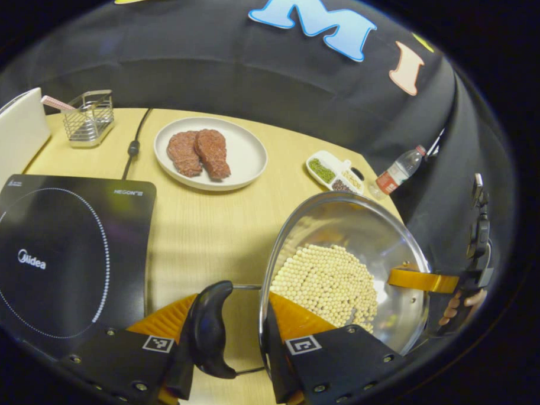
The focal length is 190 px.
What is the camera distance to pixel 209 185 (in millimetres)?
273

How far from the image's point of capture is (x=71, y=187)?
13.6 cm

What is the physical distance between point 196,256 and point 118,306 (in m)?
0.129

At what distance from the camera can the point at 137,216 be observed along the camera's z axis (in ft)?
0.550

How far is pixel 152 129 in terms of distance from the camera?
0.333 meters

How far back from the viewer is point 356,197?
9.14 inches

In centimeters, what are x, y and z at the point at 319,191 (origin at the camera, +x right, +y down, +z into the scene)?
(11.7, -3.0, 43.3)

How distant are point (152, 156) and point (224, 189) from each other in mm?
158

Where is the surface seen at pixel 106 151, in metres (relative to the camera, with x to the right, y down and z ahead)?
(-0.303, -0.117, 0.248)

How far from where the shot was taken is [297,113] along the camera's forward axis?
55.0 cm

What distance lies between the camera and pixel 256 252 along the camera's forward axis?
26.9 cm

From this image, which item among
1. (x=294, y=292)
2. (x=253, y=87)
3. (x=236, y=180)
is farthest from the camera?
(x=253, y=87)

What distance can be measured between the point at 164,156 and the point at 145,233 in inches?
7.27

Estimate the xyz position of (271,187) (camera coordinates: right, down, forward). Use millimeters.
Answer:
(4, -33, 368)

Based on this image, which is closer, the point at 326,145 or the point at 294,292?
the point at 294,292

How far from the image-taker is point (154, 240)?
209 mm

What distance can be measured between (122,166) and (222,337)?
1.065 ft

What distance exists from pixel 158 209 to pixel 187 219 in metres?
0.046

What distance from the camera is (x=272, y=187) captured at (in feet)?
1.211

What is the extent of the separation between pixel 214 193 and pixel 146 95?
399 millimetres

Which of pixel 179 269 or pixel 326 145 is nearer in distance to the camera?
pixel 179 269

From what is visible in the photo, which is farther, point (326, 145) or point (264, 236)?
point (326, 145)

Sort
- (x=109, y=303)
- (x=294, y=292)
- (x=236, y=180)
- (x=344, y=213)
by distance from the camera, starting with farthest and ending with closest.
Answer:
(x=236, y=180), (x=344, y=213), (x=294, y=292), (x=109, y=303)
